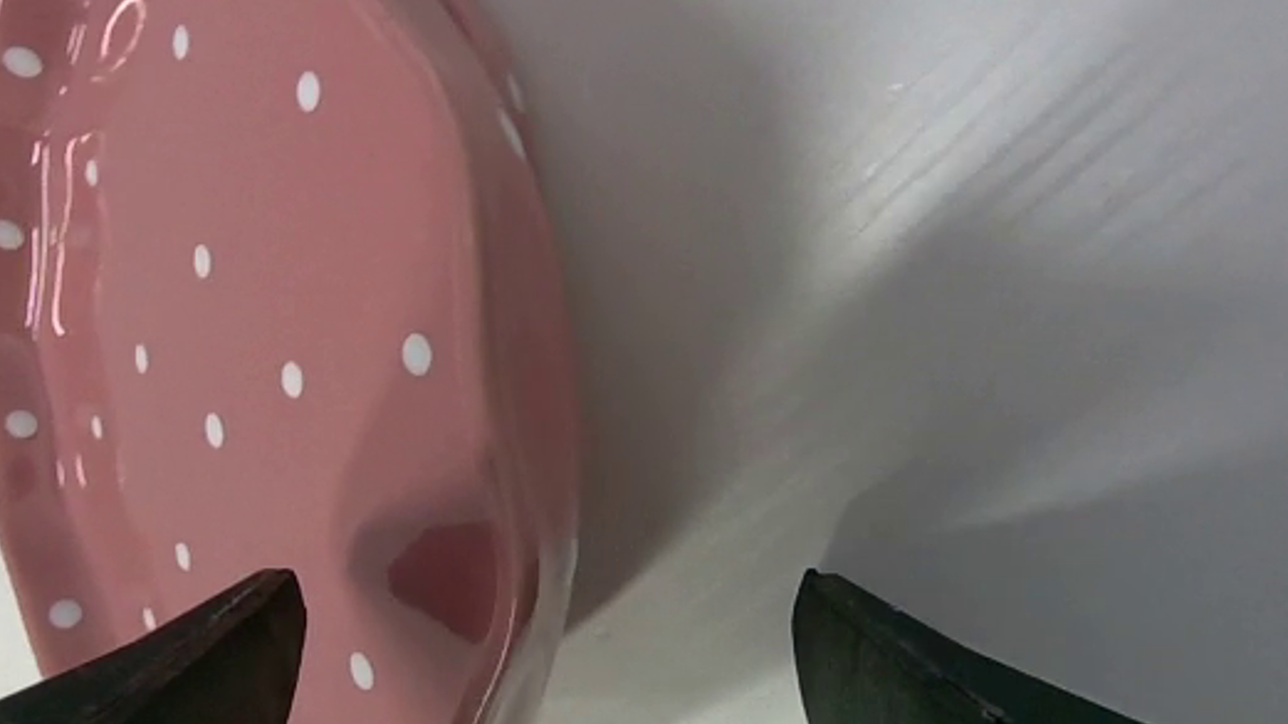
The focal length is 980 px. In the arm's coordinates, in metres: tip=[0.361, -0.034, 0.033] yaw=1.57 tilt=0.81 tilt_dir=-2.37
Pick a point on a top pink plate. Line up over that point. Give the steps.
Top pink plate: pixel (245, 235)
Spot straight below the gripper: (645, 531)
Error right in the image ~ -0.079 m
Error up in the image ~ 0.049 m
Image right, in the arm's axes = (cos(yaw), sin(yaw)) = (cos(1.57), sin(1.57)) = (0.001, 1.000)
Image up, in the arm's axes = (-sin(yaw), cos(yaw)) = (-1.000, 0.001)
Move = error right * image right + error up * image up = -0.079 * (0.001, 1.000) + 0.049 * (-1.000, 0.001) = (-0.049, -0.079) m
Target = tip + move = (0.361, -0.034) + (-0.049, -0.079) = (0.312, -0.113) m
Length of the move = sqrt((-0.049)**2 + (-0.079)**2) = 0.093 m
Lined up already (within 0.02 m)? 0.093 >= 0.02, so no
